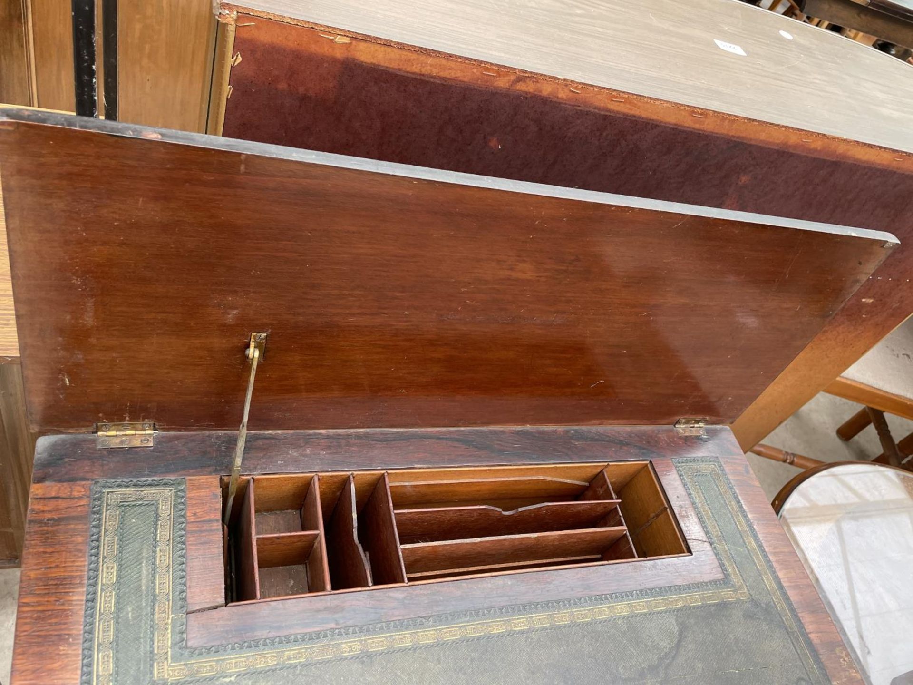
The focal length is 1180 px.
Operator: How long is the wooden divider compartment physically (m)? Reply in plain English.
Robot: It measures roughly 0.343 m.
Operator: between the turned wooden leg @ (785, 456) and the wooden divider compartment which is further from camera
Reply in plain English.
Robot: The turned wooden leg is more distant.
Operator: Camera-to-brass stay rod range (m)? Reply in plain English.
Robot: Depth: 0.830 m.
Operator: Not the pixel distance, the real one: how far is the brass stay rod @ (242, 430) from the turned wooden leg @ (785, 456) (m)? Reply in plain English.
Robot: 1.058 m or so.
